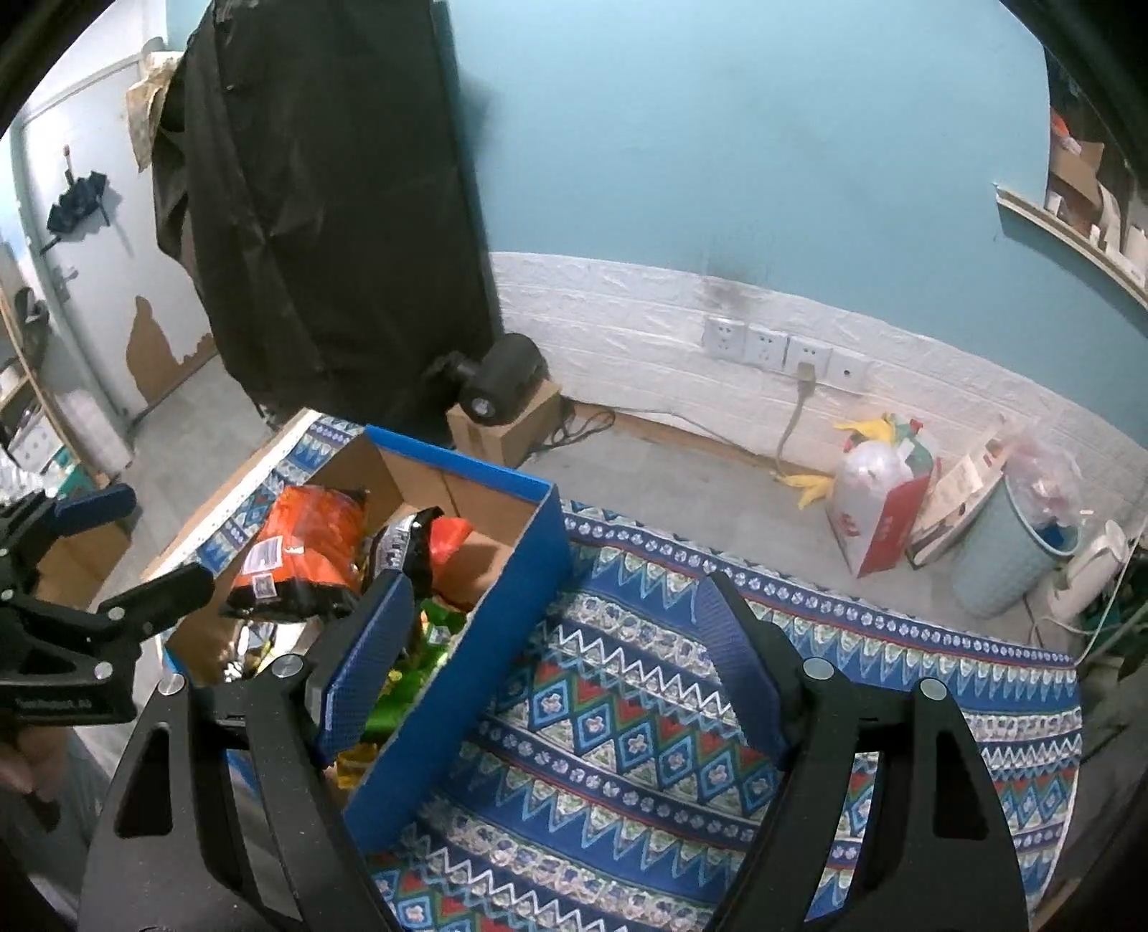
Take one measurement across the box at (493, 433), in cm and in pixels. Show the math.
Actual size ≈ 26.9 cm
Opposite edges: (455, 444), (561, 414)
Size in the image = √((561 - 455)² + (444 - 414)²) = 110 px
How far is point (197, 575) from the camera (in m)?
0.124
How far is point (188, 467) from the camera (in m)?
1.246
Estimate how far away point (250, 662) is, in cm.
29.7
